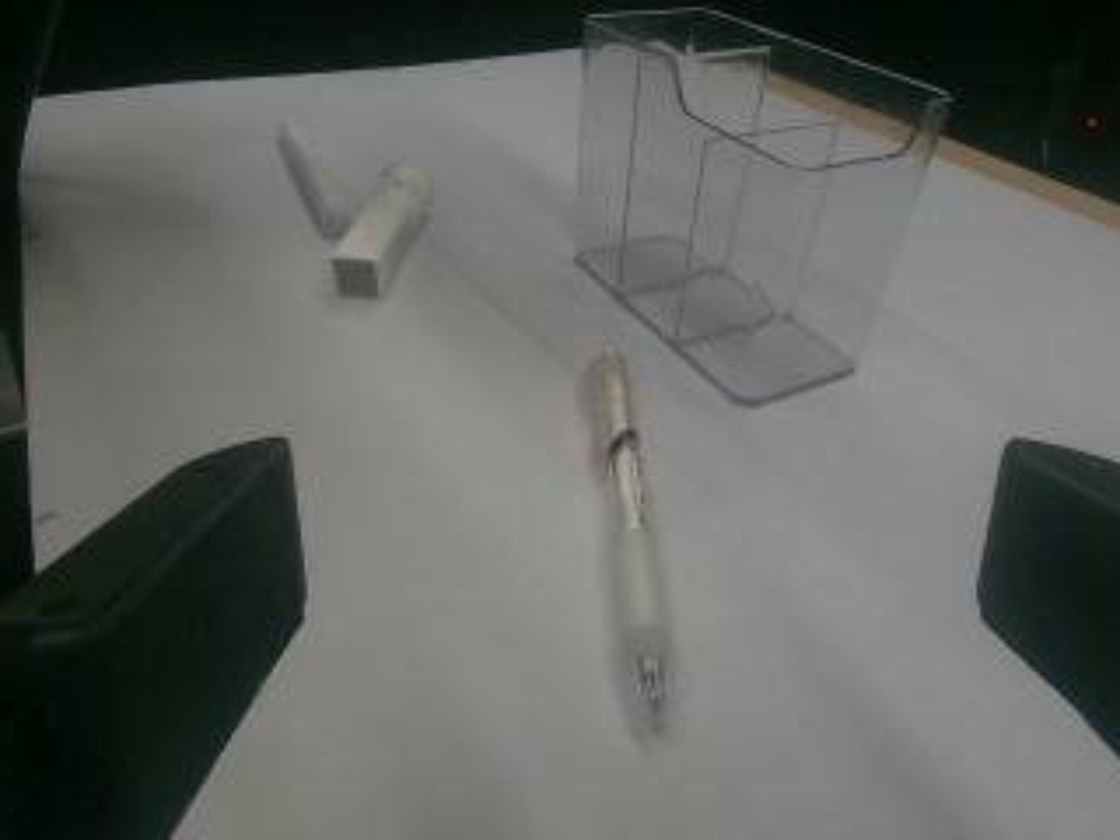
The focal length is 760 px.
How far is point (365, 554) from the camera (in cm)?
21.0
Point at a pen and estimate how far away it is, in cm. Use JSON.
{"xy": [617, 453], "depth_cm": 23.9}
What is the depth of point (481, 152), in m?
0.451
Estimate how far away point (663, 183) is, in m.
0.270
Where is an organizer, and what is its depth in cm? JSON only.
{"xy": [810, 187], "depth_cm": 21.8}
